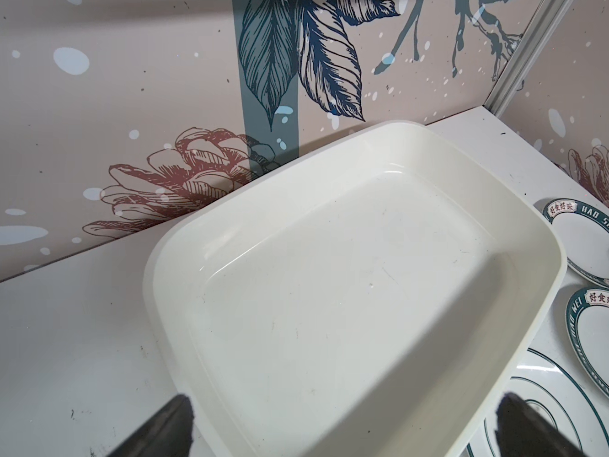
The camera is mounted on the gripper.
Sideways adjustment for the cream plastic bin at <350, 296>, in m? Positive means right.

0.013

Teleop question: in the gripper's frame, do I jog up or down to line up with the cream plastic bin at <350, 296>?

down

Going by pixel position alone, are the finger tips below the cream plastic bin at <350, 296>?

yes

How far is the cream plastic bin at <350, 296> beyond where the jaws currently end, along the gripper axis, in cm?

26.5

